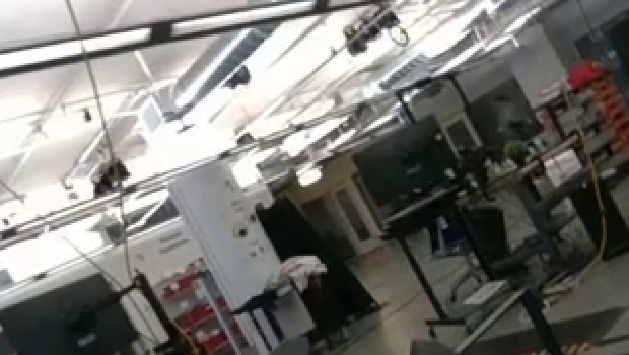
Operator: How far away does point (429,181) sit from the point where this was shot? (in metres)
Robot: 4.43
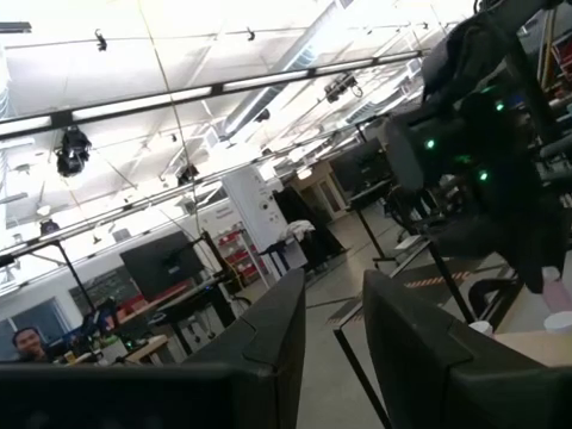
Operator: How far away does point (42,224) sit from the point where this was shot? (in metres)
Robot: 4.32
